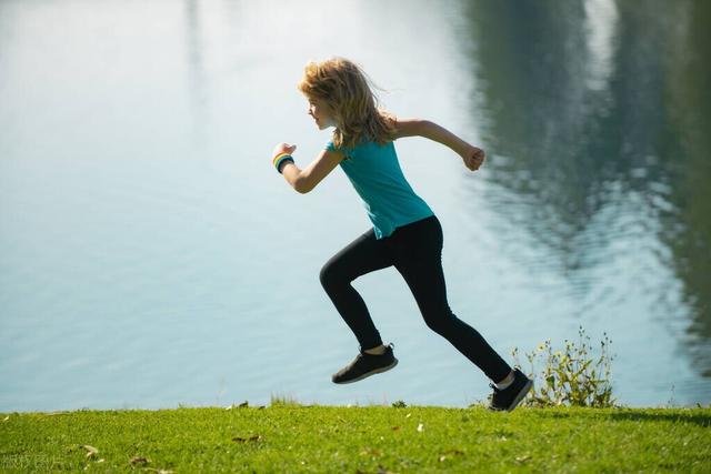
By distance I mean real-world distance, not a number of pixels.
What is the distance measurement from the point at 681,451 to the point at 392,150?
2.39 metres

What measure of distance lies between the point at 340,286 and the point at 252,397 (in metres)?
24.2

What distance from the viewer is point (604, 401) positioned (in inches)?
672

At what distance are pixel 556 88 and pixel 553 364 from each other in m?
57.5

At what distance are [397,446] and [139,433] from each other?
248cm

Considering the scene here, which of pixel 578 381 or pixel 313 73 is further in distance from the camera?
pixel 578 381

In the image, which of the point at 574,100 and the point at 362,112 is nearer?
the point at 362,112

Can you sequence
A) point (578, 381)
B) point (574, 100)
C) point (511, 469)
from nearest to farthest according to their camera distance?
point (511, 469) < point (578, 381) < point (574, 100)

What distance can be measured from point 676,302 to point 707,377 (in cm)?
666

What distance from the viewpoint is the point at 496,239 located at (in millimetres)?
49788

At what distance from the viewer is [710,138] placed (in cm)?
6118

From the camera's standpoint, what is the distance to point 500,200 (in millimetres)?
54882

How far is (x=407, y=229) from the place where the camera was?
12319 millimetres

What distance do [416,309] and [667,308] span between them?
194 inches

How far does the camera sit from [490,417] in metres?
13.0

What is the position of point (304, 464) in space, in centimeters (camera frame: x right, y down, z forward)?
(-26, 116, 1160)

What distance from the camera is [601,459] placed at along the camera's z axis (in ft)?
36.2

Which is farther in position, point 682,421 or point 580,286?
point 580,286

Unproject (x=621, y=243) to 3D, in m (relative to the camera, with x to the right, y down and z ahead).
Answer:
(5.56, 0.14, 47.62)

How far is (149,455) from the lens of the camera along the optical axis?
12681 millimetres

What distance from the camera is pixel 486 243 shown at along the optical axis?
49517mm

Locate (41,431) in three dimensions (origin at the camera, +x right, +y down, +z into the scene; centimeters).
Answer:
(-201, 125, 1461)

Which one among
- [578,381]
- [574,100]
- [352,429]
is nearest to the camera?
[352,429]
